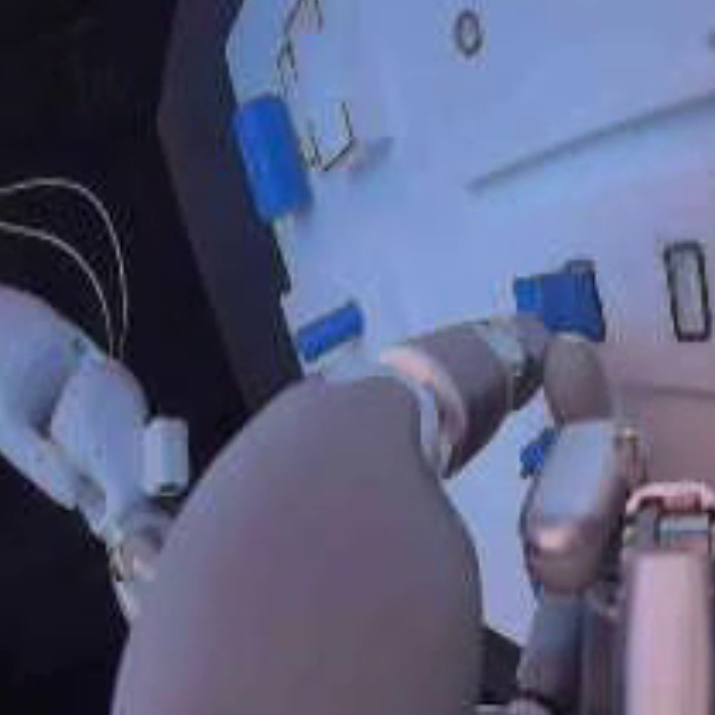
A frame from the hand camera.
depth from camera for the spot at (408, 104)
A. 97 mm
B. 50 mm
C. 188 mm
C
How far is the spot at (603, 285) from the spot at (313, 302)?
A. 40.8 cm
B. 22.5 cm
B
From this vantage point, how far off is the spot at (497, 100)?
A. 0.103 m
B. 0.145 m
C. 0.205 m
B
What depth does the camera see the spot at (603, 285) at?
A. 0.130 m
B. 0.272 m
A
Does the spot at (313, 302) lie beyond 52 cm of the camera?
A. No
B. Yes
A
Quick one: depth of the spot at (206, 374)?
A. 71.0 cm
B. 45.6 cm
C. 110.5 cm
A
